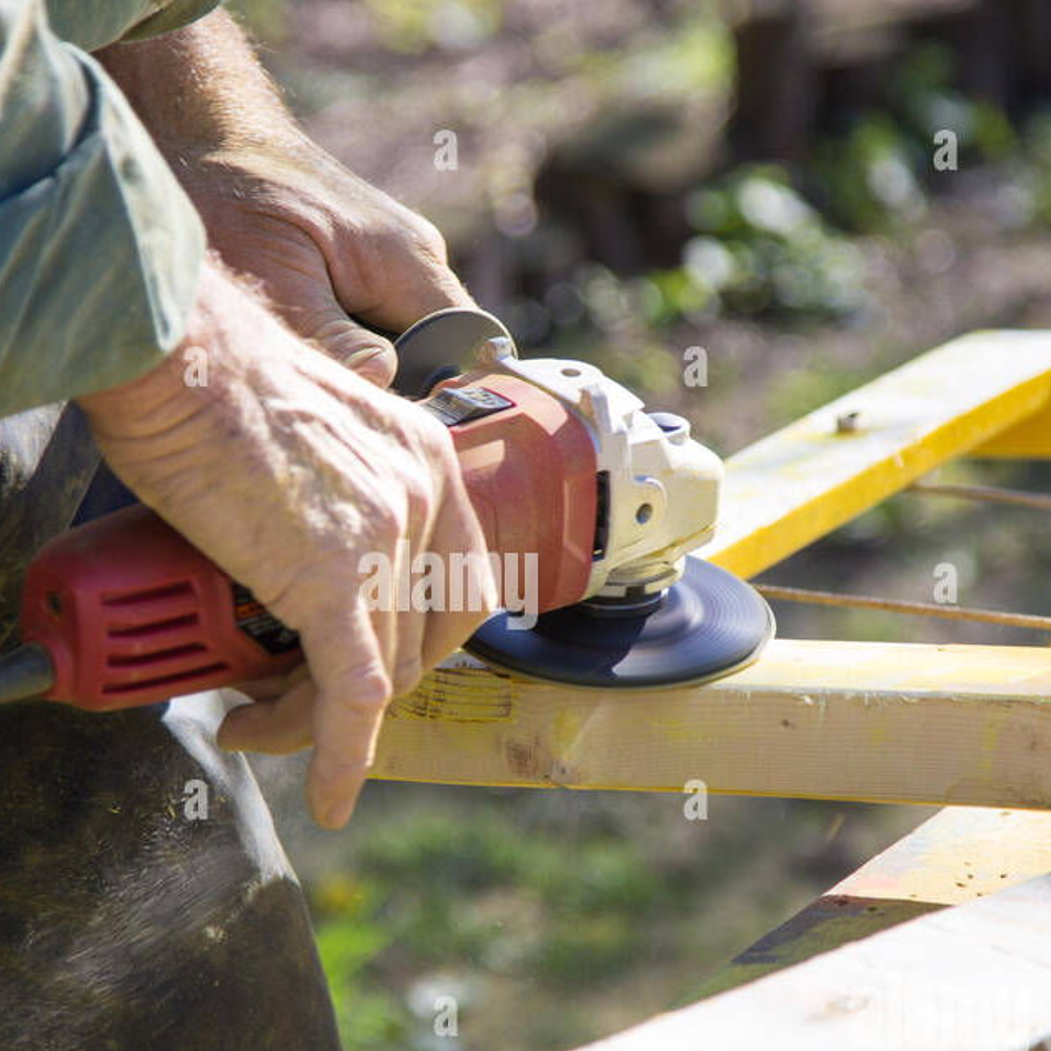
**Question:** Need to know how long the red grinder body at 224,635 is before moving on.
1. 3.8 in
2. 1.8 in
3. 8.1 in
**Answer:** 3

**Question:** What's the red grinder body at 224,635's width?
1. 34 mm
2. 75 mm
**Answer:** 2

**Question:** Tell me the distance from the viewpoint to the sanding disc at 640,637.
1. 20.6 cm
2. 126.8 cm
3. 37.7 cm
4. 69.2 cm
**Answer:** 2

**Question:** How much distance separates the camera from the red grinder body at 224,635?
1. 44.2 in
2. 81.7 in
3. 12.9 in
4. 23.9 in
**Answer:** 1

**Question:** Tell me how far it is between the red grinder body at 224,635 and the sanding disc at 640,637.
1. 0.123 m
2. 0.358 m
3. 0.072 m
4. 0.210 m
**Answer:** 4

